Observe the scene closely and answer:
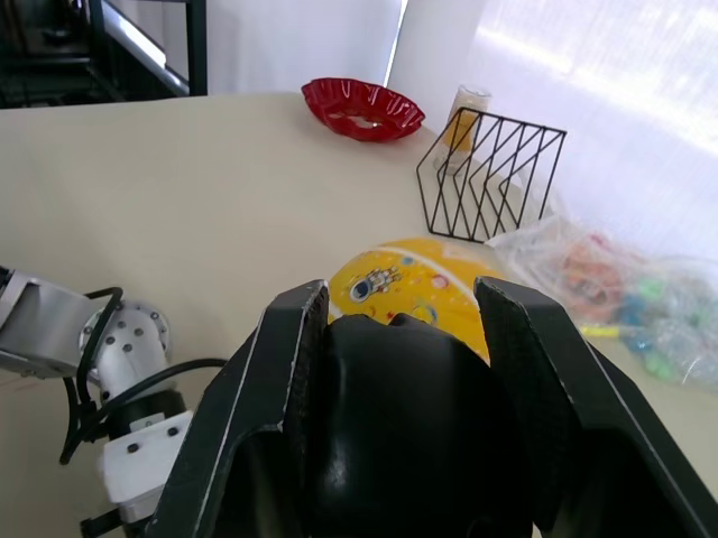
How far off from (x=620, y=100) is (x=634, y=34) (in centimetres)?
9.5

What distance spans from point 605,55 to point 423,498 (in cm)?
83.8

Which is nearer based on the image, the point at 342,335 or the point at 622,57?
the point at 342,335

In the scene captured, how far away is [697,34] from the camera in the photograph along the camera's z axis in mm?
608

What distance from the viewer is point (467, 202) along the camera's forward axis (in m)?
0.703

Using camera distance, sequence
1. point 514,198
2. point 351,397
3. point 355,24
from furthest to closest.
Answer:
point 355,24 > point 514,198 > point 351,397

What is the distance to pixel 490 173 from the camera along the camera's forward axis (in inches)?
31.52

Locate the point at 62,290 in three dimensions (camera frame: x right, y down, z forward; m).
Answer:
(-0.199, 0.015, 0.293)

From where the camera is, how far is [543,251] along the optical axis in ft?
1.964

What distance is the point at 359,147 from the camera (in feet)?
2.576

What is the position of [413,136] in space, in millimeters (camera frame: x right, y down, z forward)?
(107, -260, 869)

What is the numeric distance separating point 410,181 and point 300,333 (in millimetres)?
677

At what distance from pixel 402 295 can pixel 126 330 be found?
0.186m

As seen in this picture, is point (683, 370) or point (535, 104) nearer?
point (683, 370)

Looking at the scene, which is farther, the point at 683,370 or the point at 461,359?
the point at 683,370

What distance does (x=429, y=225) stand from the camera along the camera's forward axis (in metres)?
0.630

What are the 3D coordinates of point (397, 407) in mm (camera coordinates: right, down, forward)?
(6, 22, 70)

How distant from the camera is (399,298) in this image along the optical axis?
0.284m

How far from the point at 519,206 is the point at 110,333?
2.067 ft

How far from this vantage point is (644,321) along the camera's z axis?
0.526m

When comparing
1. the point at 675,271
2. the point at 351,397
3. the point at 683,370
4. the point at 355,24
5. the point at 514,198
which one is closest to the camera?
the point at 351,397

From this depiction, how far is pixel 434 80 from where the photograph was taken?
0.966 meters

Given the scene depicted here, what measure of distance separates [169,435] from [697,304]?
0.612m
